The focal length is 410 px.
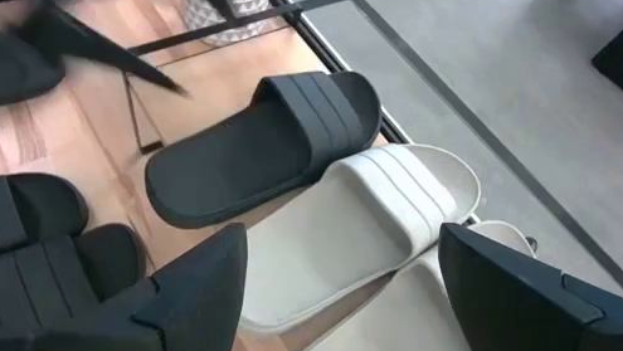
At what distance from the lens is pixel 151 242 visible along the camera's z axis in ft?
1.55

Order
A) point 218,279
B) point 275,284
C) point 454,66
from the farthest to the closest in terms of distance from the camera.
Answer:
point 454,66 > point 275,284 > point 218,279

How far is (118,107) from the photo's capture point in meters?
0.56

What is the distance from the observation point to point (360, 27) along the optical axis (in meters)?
2.10

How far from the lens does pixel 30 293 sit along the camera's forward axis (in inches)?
14.48

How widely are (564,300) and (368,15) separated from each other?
2.28m

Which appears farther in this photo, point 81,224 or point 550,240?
point 550,240

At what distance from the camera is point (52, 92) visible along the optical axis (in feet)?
1.81

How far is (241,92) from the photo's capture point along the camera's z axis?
610 millimetres

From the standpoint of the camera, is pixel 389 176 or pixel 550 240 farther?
pixel 550 240

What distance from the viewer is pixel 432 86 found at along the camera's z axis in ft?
6.45

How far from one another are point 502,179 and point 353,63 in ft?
2.79

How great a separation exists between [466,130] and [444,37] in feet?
2.05

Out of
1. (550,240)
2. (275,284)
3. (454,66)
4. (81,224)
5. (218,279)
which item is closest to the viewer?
(218,279)

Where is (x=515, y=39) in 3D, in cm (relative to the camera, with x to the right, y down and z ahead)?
(114.3, -76.2, 229.2)

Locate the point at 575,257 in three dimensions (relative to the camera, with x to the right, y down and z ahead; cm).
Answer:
(103.8, 32.1, 160.6)

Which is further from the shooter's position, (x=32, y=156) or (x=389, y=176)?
(x=32, y=156)

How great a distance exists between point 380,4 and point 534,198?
1275 millimetres

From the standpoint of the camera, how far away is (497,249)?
0.09 metres

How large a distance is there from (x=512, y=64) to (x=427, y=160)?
211.7 cm

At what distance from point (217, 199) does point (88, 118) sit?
0.32m

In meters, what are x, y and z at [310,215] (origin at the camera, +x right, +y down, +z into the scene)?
(-0.001, 0.033, 0.342)

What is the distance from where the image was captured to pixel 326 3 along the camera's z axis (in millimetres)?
2157
